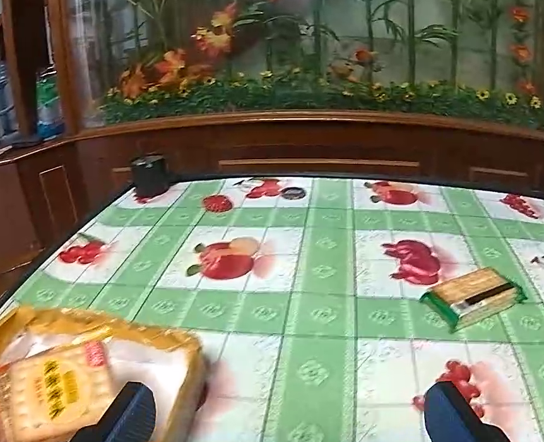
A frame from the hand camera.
How much distance separates the camera from the green checked fruit-print cloth at x=308, y=308? 34 cm, roughly.
how far away is pixel x=477, y=72 from the camera in this shot The camera is 115 cm from pixel x=477, y=72.
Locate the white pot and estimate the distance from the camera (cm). The camera can't see the white pot from here.
Give a pixel on the green-wrapped cracker packet, and its distance along the optical axis in cm. x=474, y=293, 31 cm
What is the depth value of the small black pot? Depth: 59 cm.
